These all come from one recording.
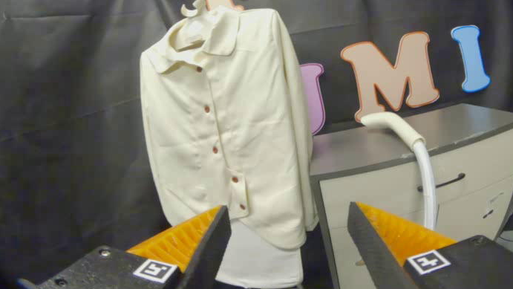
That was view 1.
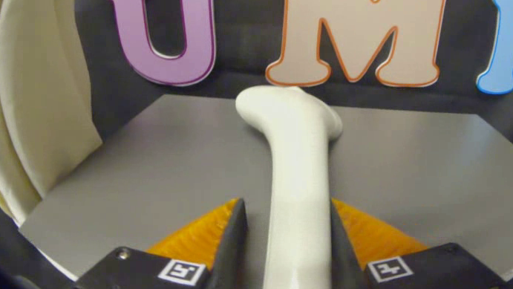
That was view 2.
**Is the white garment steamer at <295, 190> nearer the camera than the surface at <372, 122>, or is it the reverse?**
the white garment steamer at <295, 190>

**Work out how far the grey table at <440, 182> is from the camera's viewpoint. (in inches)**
approx. 6.7 in

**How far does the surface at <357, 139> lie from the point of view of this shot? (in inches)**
approx. 9.7 in

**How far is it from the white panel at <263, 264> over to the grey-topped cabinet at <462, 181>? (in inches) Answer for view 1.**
approx. 20.6 in

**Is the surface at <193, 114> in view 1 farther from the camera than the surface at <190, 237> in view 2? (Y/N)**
Y

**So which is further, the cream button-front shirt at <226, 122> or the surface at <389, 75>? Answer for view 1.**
the surface at <389, 75>

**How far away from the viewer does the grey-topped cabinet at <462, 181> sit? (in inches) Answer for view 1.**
approx. 14.8 in

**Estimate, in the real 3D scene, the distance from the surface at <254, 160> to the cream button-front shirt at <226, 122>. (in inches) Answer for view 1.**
approx. 4.4 in

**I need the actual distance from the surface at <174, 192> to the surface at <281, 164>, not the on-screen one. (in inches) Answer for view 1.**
approx. 12.2 in

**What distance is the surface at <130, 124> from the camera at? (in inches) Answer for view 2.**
approx. 11.7 in

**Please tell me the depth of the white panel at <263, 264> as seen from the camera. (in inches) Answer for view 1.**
approx. 22.1 in

